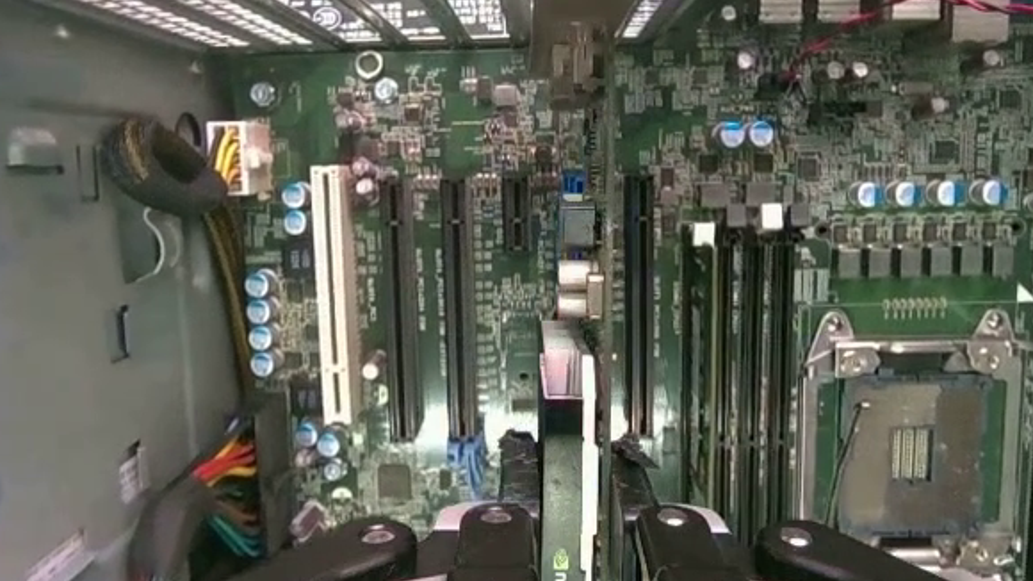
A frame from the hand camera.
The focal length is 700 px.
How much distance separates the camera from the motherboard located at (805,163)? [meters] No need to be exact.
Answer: Looks like 0.23 m.
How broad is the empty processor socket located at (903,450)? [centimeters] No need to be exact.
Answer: Best guess: 4 cm.
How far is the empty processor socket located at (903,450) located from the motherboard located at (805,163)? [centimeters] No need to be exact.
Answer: About 11 cm.
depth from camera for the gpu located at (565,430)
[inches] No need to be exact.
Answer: Roughly 5 in from the viewpoint.
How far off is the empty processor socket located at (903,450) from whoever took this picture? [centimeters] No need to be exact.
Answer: Somewhere near 24 cm.
